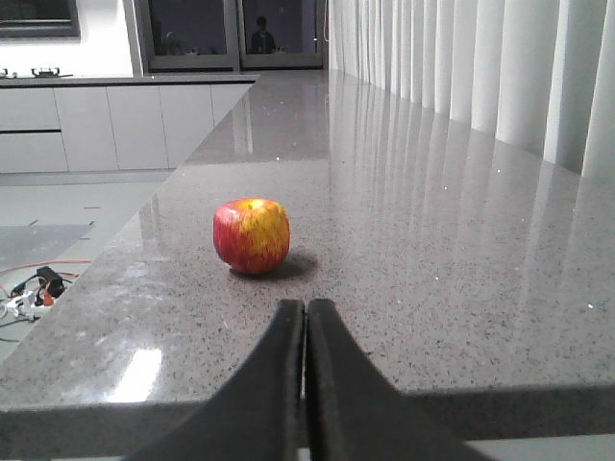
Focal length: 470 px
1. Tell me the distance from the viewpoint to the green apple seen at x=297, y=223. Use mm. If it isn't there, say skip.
skip
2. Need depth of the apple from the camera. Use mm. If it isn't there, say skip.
Approx. 418 mm
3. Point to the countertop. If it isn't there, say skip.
x=432, y=289
